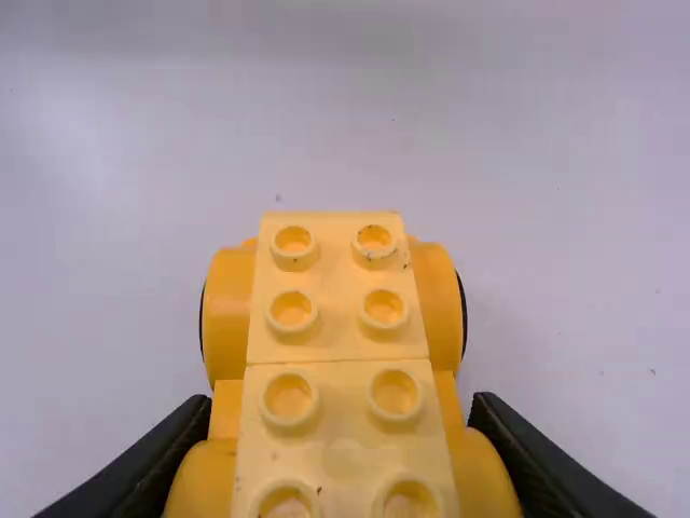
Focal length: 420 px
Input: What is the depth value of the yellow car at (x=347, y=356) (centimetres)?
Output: 7.2 centimetres.
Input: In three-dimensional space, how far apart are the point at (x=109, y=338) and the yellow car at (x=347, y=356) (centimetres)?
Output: 7.8 centimetres.
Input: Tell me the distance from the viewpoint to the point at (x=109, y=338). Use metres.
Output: 0.114 metres.
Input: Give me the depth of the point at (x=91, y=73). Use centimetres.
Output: 20.2 centimetres.
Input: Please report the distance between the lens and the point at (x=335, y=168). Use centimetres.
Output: 16.3 centimetres.
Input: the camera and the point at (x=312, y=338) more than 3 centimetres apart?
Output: Yes.
